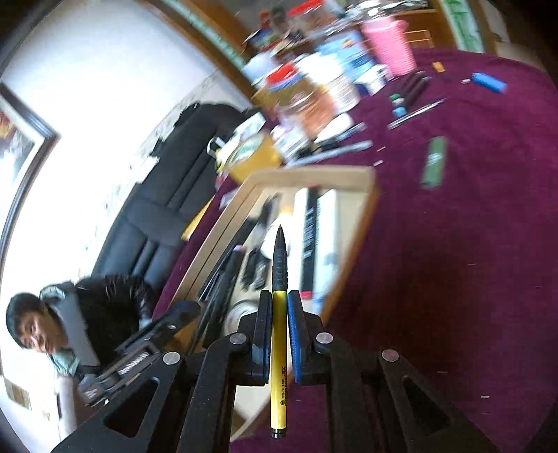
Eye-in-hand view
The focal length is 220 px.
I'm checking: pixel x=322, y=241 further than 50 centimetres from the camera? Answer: Nope.
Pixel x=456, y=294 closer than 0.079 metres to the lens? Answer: Nope.
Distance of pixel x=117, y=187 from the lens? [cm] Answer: 103.7 centimetres, roughly.
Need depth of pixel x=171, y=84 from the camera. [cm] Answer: I'd estimate 113.7 centimetres.
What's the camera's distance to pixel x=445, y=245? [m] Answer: 0.146 metres.
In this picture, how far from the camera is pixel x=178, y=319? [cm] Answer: 18.4 centimetres from the camera.
